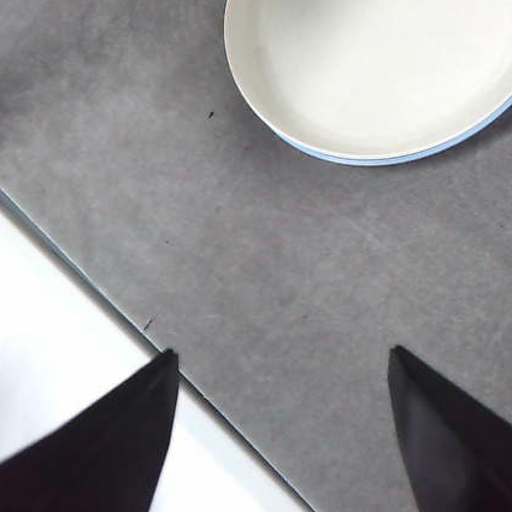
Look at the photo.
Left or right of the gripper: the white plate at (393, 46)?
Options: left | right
right
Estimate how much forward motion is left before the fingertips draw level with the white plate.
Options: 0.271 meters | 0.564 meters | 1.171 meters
0.271 meters
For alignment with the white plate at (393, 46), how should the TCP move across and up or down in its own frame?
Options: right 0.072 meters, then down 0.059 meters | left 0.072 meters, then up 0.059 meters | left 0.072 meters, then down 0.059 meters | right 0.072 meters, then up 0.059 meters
right 0.072 meters, then up 0.059 meters
